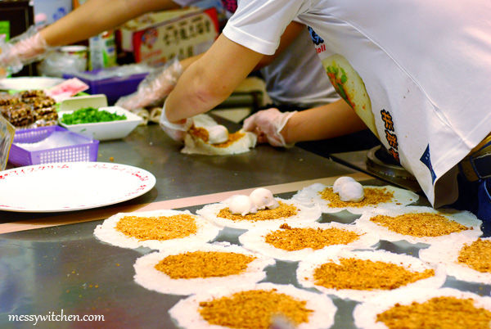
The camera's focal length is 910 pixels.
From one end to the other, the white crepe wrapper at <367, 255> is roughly 0.2 metres.
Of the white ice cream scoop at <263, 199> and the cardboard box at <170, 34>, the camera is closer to the white ice cream scoop.
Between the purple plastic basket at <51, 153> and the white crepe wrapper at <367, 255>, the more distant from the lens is the purple plastic basket.
